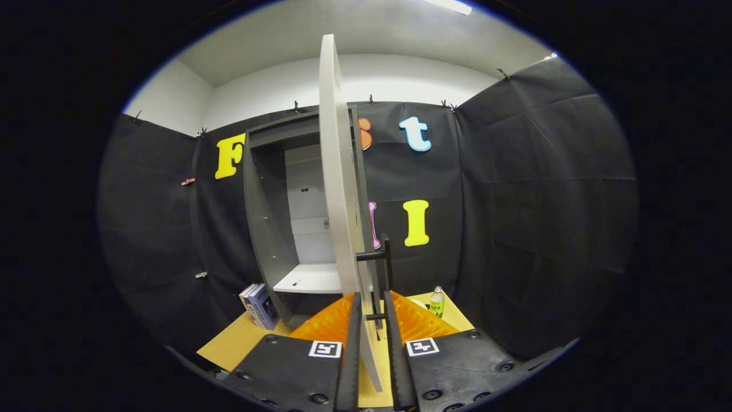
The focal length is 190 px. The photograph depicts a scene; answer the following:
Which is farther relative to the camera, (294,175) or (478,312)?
(478,312)

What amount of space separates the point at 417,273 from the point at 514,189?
77.5 centimetres

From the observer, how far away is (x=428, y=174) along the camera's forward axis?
1029mm

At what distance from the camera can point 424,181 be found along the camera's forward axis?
1.028 meters

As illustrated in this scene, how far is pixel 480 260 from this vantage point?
949 mm

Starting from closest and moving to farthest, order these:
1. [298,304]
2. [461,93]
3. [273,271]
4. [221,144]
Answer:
[273,271]
[298,304]
[221,144]
[461,93]

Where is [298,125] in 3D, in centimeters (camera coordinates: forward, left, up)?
(46.4, 21.1, 29.5)

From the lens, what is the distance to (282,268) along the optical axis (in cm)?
61.2

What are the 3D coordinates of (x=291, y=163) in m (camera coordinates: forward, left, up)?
(0.745, 0.346, 0.249)

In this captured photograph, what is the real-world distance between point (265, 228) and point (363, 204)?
353 millimetres

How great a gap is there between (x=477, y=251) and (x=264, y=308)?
1.176 m

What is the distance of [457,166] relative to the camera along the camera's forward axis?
105.8 cm

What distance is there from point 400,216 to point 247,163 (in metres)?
0.798

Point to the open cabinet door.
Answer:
(338, 189)

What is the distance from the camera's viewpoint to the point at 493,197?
0.845m

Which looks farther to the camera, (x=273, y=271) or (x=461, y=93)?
(x=461, y=93)

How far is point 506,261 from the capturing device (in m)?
0.755

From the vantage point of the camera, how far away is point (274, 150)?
63.5 cm
